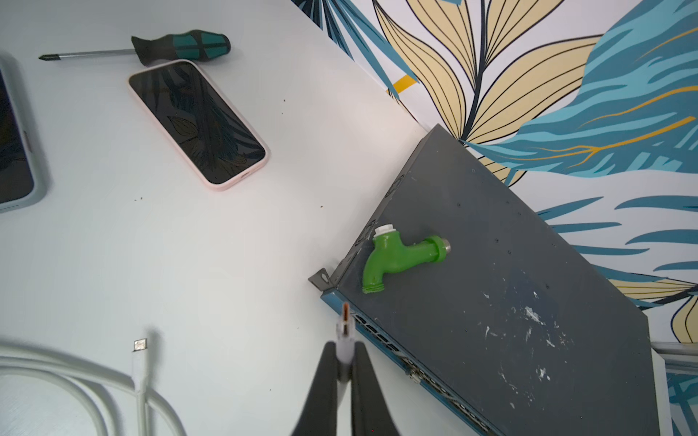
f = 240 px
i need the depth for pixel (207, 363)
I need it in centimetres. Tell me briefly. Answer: That's 21 centimeters.
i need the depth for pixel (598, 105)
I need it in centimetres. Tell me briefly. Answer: That's 30 centimeters.
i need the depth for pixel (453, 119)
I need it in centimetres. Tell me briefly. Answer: That's 41 centimeters.
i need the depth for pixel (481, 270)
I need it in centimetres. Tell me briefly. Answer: That's 30 centimeters.
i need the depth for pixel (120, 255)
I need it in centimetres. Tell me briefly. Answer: That's 21 centimeters.
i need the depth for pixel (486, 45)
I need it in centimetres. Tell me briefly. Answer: That's 32 centimeters.
